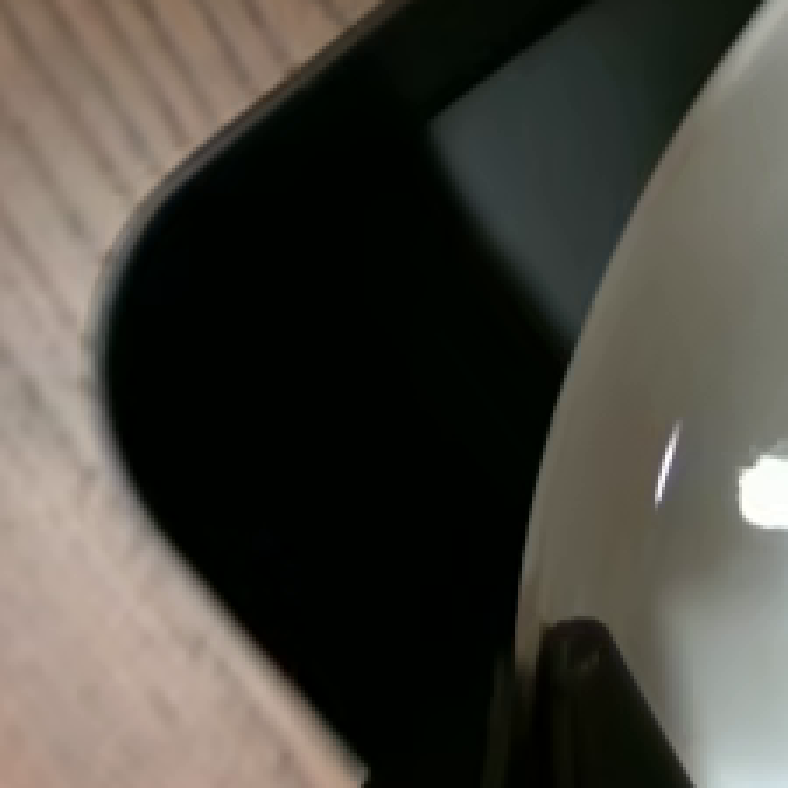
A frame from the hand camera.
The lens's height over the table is 13 cm.
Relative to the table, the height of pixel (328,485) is 0 cm.
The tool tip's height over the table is 5 cm.
